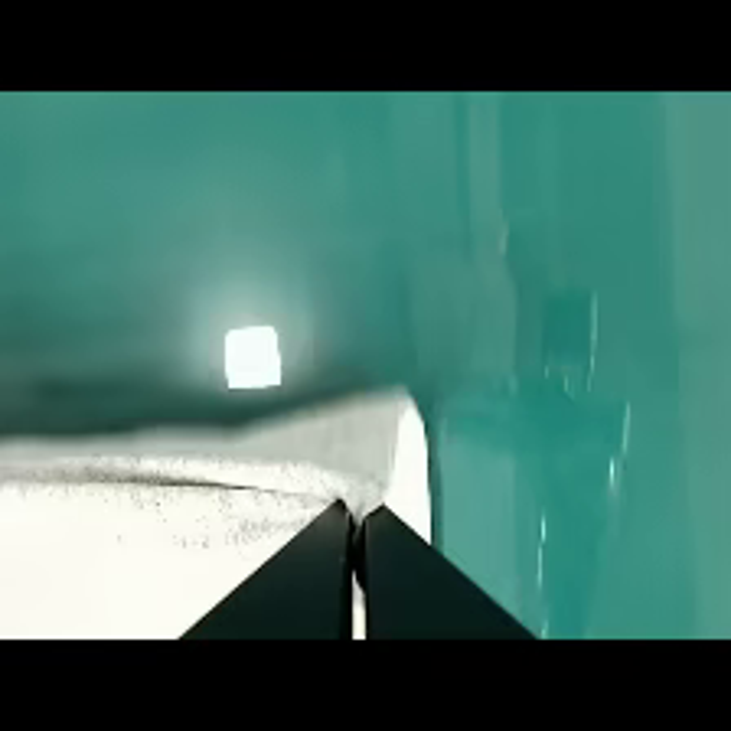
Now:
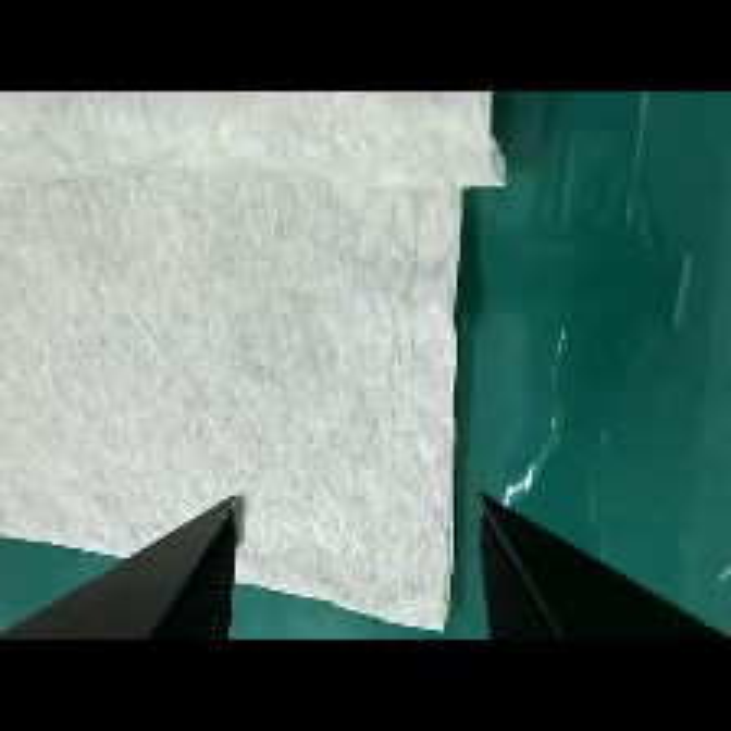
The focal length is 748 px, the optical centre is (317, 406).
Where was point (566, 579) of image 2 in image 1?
on the gripper
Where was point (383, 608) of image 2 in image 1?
out of view
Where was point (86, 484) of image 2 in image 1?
out of view
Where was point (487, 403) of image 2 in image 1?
out of view
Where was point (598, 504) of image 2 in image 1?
out of view
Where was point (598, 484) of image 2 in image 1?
out of view
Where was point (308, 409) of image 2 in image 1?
out of view
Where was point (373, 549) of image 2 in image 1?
out of view
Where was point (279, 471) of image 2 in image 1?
out of view
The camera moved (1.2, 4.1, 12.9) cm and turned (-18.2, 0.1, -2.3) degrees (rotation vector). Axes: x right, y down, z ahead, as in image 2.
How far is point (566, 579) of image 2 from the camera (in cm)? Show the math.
In image 1: it moves with the camera, so can't triangulate
Depth ~ 13.1 cm
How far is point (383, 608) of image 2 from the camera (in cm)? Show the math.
In image 1: out of view, so can't triangulate
Depth ~ 30.3 cm
